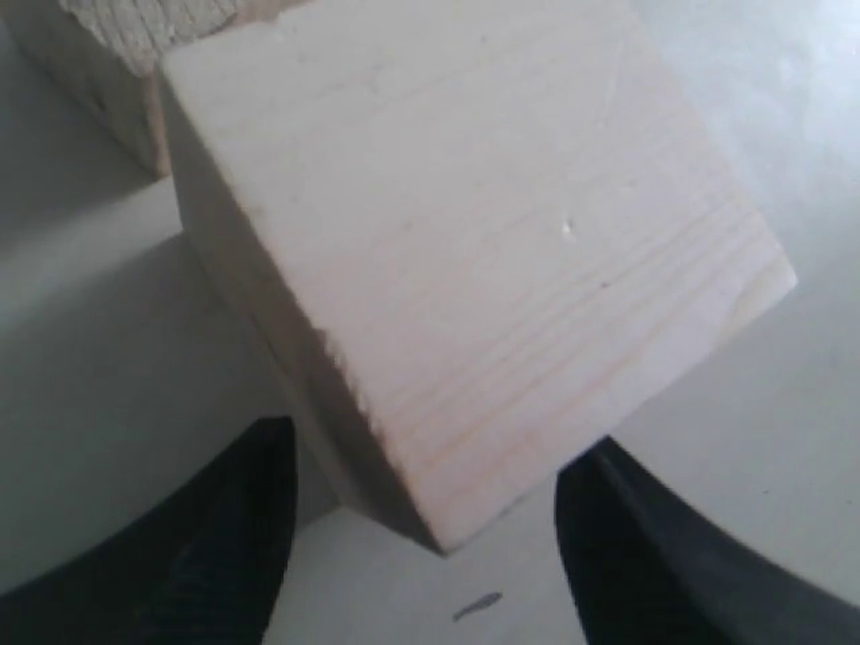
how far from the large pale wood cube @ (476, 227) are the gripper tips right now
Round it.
5 cm
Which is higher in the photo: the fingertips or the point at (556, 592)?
the fingertips
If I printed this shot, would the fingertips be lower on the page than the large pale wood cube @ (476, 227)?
yes
